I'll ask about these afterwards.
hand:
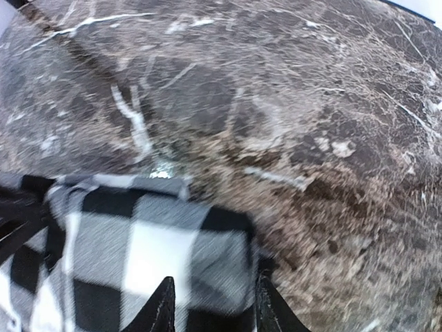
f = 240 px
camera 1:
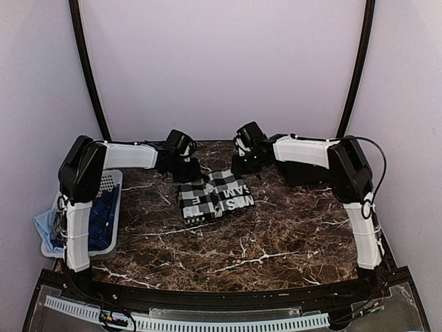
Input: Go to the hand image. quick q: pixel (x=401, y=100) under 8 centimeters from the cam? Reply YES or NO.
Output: NO
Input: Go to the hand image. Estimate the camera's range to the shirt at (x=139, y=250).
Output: 11.7 centimeters
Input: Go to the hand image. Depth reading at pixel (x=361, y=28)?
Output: 15.4 centimeters
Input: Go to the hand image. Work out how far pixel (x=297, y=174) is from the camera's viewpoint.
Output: 14.6 centimeters
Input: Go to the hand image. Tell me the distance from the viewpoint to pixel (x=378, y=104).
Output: 14.1 centimeters
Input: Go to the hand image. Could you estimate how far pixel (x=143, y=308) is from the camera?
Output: 6.6 centimeters
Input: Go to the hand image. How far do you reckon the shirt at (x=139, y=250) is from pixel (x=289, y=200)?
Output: 9.5 centimeters
